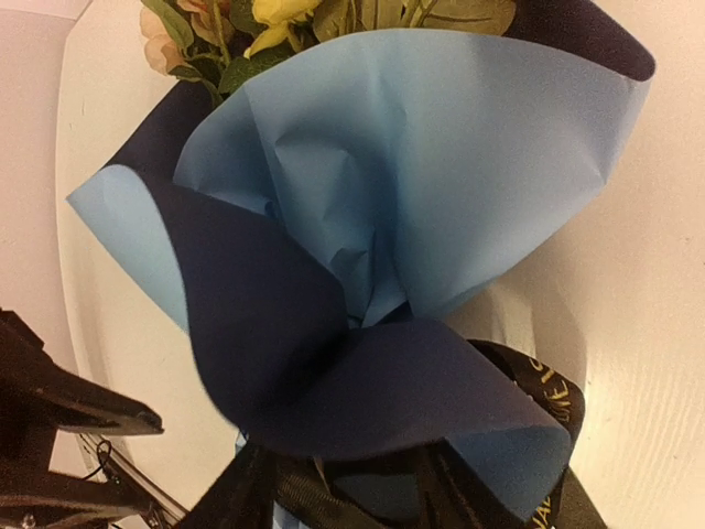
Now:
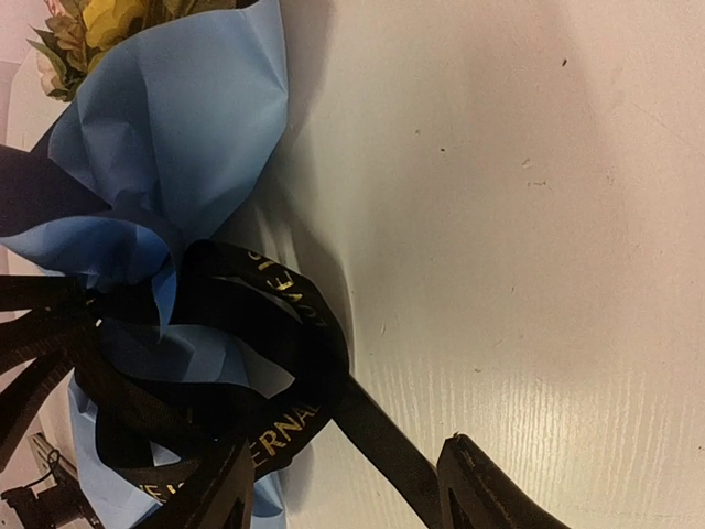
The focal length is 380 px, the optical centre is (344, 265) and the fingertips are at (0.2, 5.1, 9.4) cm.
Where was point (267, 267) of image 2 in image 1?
[549, 378]
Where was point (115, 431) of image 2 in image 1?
out of view
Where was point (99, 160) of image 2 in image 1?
[307, 201]
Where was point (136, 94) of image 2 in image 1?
[376, 117]
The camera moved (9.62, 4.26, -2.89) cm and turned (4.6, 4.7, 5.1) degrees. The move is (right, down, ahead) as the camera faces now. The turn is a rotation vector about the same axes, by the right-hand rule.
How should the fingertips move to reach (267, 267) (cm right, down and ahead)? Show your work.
Same point in image 1: (549, 378)
Lens distortion: too large to triangulate
Depth ≈ 14.9 cm
Right of the camera = (x - centre x) · depth / focal length = (267 - 344) · 14.9 / 380 = -3.0 cm
Down from the camera = (y - centre y) · depth / focal length = (267 - 265) · 14.9 / 380 = 0.1 cm
From the fingertips = (right, down, depth) - fingertips = (-3.0, 0.1, 14.9) - (0.2, 5.1, 9.4) = (-3.2, -5.0, 5.5) cm
Between the fingers? no
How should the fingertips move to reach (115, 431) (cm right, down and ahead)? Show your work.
Same point in image 1: out of view, so can't triangulate
Depth ≈ 12.0 cm
Right of the camera ≈ -9.0 cm
Down from the camera ≈ 6.5 cm
From the fingertips = (right, down, depth) - fingertips = (-9.0, 6.5, 12.0) - (0.2, 5.1, 9.4) = (-9.2, 1.4, 2.6) cm
Between the fingers? no
